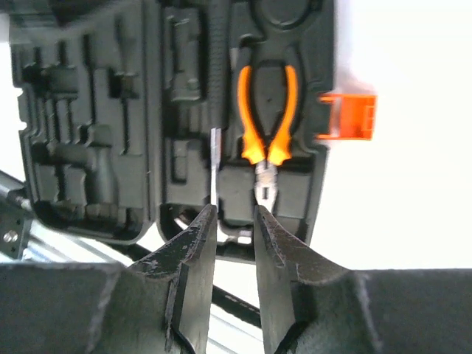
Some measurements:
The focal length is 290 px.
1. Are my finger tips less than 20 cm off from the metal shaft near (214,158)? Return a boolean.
true
